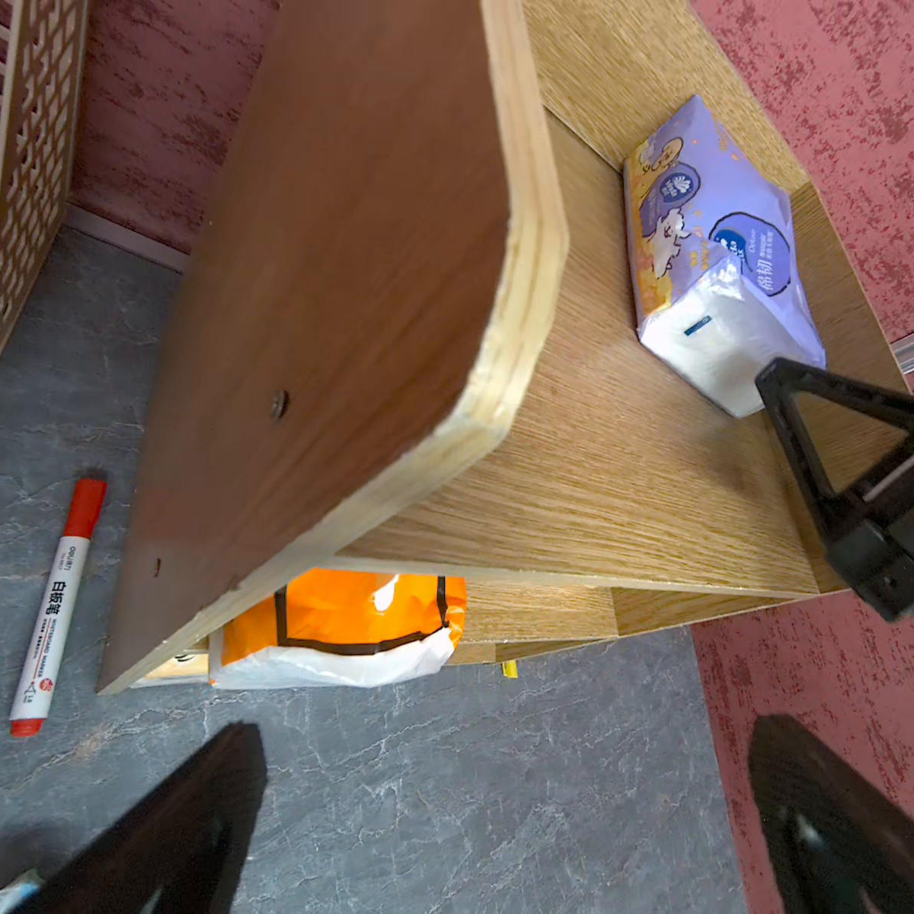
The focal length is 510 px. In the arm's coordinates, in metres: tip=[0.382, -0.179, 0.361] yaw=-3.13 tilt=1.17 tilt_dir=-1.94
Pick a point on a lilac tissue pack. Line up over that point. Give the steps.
Lilac tissue pack: pixel (709, 220)
Spot straight below the gripper: (139, 778)
Offset right in the image ≈ 0.112 m
Offset up in the image ≈ 0.219 m
Image right, in the arm's axes = (cos(yaw), sin(yaw)) = (cos(-3.13), sin(-3.13)) = (-1.000, -0.012)
Image up, in the arm's axes = (-sin(yaw), cos(yaw)) = (0.012, -1.000)
Move = offset right × image right + offset up × image up = 0.112 × (-1.000, -0.012) + 0.219 × (0.012, -1.000) = (-0.109, -0.220) m
New position = tip + move = (0.382, -0.179) + (-0.109, -0.220) = (0.273, -0.399) m
Distance to move = √((-0.109)² + (-0.220)²) = 0.246 m
Lined up before the move (within 0.02 m)? 0.246 ≥ 0.02, so no
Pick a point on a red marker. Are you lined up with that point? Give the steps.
Red marker: pixel (54, 617)
Spot straight below the gripper: (139, 778)
Offset right in the image ≈ -0.072 m
Offset up in the image ≈ 0.078 m
Image right, in the arm's axes = (cos(yaw), sin(yaw)) = (cos(-3.13), sin(-3.13)) = (-1.000, -0.012)
Image up, in the arm's axes = (-sin(yaw), cos(yaw)) = (0.012, -1.000)
Move = offset right × image right + offset up × image up = -0.072 × (-1.000, -0.012) + 0.078 × (0.012, -1.000) = (0.073, -0.077) m
New position = tip + move = (0.382, -0.179) + (0.073, -0.077) = (0.455, -0.256) m
Distance to move = √(0.073² + (-0.077)²) = 0.106 m
Lined up (within 0.02 m)? 0.106 ≥ 0.02, so no
